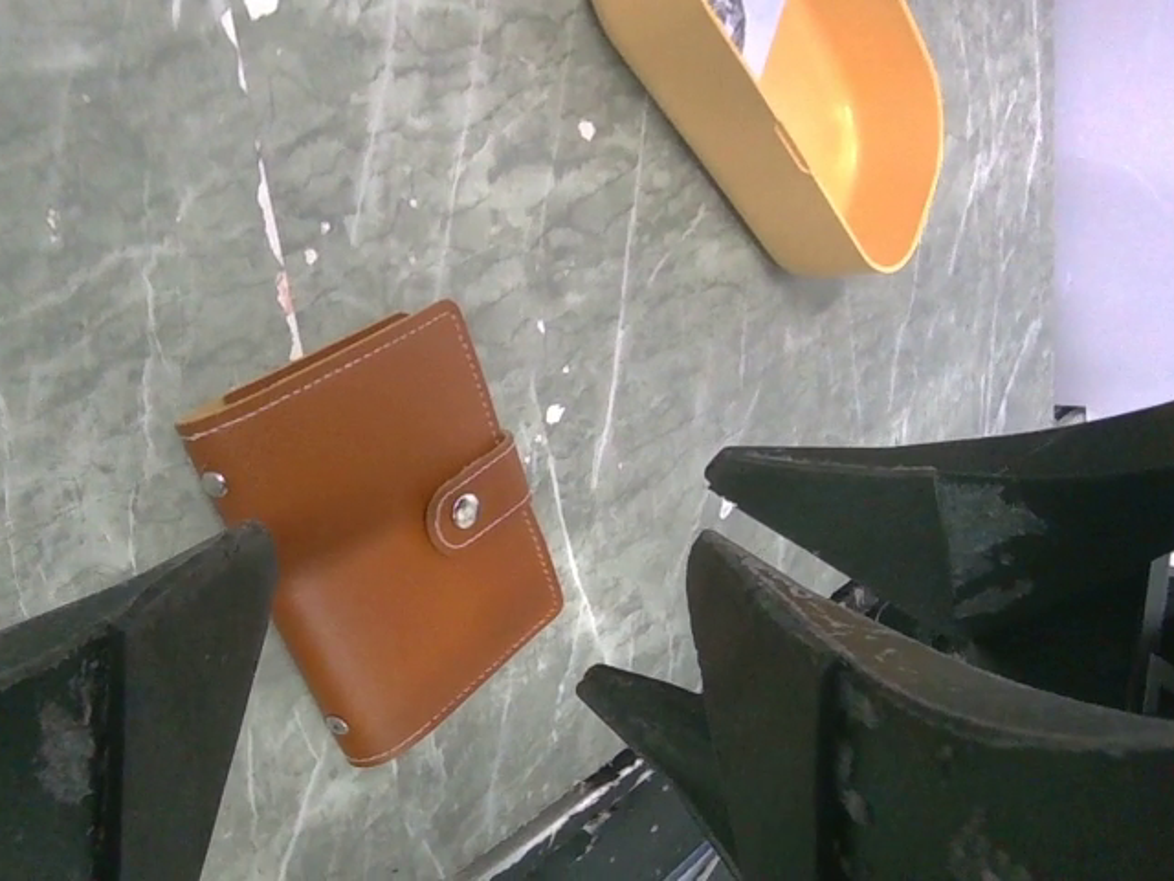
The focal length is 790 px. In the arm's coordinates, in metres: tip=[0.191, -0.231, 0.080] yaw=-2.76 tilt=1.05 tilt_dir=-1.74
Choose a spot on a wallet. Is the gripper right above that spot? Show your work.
Wallet: at (353, 450)
Spot straight below the gripper: (324, 506)
Error right in the picture ~ 0.007 m
Error up in the picture ~ 0.014 m
Picture right, in the arm's axes = (cos(yaw), sin(yaw)) = (cos(-2.76), sin(-2.76)) = (-0.928, -0.372)
Picture up, in the arm's axes = (-sin(yaw), cos(yaw)) = (0.372, -0.928)
Move = error right * picture right + error up * picture up = 0.007 * (-0.928, -0.372) + 0.014 * (0.372, -0.928) = (-0.001, -0.016) m
Goal = tip + move = (0.191, -0.231) + (-0.001, -0.016) = (0.190, -0.247) m
Distance to move = sqrt((-0.001)**2 + (-0.016)**2) = 0.016 m
Lined up (within 0.02 m)? 0.016 < 0.02, so yes
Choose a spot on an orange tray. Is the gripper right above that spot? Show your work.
Orange tray: at (828, 145)
Spot straight below the gripper: (324, 506)
Error right in the picture ~ 0.251 m
Error up in the picture ~ 0.142 m
Picture right, in the arm's axes = (cos(yaw), sin(yaw)) = (cos(-2.76), sin(-2.76)) = (-0.928, -0.372)
Picture up, in the arm's axes = (-sin(yaw), cos(yaw)) = (0.372, -0.928)
Move = error right * picture right + error up * picture up = 0.251 * (-0.928, -0.372) + 0.142 * (0.372, -0.928) = (-0.180, -0.225) m
Goal = tip + move = (0.191, -0.231) + (-0.180, -0.225) = (0.011, -0.456) m
Distance to move = sqrt((-0.180)**2 + (-0.225)**2) = 0.288 m
Lined up (within 0.02 m)? 0.288 >= 0.02, so no
